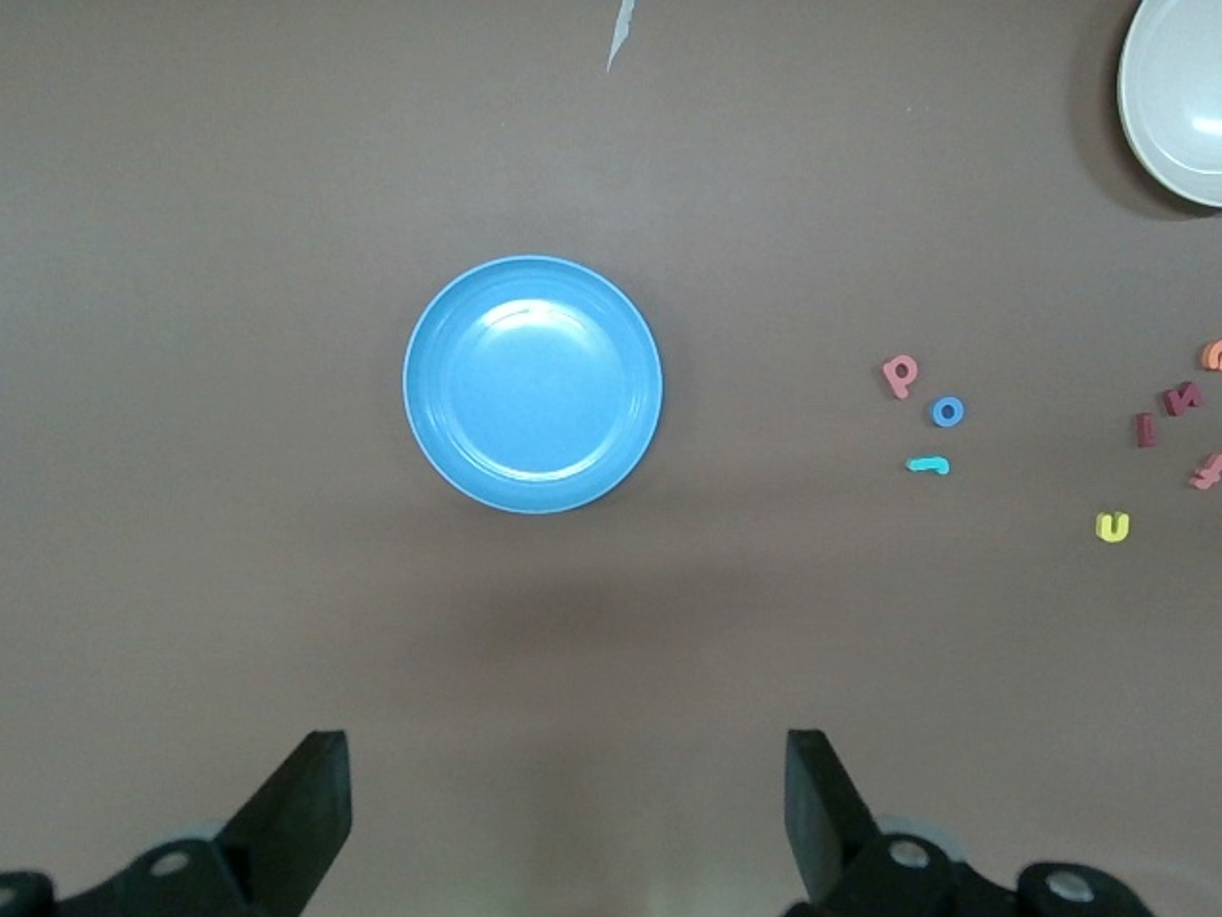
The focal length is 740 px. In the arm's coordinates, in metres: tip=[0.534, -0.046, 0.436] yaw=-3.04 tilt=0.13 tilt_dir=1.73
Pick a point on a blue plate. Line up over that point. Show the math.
Blue plate: pixel (531, 367)
Going straight down, the gripper lands at: (599, 428)
Gap right in the picture ~ -0.052 m
Gap up in the picture ~ 0.049 m
Picture right, in the arm's axes = (cos(yaw), sin(yaw)) = (cos(-3.04), sin(-3.04)) = (-0.995, -0.101)
Picture up, in the arm's axes = (-sin(yaw), cos(yaw)) = (0.101, -0.995)
Move = gap right * picture right + gap up * picture up = -0.052 * (-0.995, -0.101) + 0.049 * (0.101, -0.995) = (0.057, -0.044) m
New position = tip + move = (0.534, -0.046) + (0.057, -0.044) = (0.591, -0.090) m
Distance to move = sqrt(0.057**2 + (-0.044)**2) = 0.072 m
Lined up before the move (within 0.02 m)? 0.072 >= 0.02, so no
